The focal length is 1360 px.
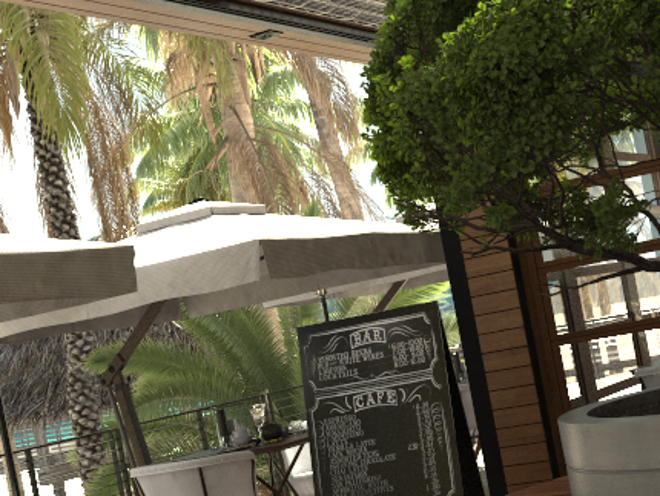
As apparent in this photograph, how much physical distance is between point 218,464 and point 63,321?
1.18m

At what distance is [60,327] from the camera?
361 inches

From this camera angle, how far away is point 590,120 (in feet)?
18.5

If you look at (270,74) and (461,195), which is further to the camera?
(270,74)

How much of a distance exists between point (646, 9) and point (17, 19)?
37.6 ft

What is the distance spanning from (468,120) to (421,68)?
0.27 metres

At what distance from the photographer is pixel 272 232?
24.6ft

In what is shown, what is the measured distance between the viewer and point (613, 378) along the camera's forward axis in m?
7.99

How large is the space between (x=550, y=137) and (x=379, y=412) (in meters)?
3.49

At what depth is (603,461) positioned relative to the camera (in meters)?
4.38

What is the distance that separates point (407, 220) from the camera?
501 cm

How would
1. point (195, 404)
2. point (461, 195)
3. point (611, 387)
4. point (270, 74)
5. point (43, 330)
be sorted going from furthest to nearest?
point (270, 74) → point (195, 404) → point (43, 330) → point (611, 387) → point (461, 195)

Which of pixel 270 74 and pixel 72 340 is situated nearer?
pixel 72 340

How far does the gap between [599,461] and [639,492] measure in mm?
202

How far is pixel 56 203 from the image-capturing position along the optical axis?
51.4ft

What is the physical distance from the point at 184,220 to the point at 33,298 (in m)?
2.85

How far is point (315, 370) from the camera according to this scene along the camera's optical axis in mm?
7108

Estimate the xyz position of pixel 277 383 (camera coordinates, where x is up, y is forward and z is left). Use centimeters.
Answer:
(-151, 1520, 59)

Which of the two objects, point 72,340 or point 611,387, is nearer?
point 611,387

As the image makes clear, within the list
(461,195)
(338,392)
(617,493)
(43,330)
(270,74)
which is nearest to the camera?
(461,195)

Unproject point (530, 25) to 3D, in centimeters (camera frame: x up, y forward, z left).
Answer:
(59, 364, -53)

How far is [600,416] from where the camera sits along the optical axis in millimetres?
4981

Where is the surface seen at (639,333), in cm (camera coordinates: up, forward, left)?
(-50, 790, -182)
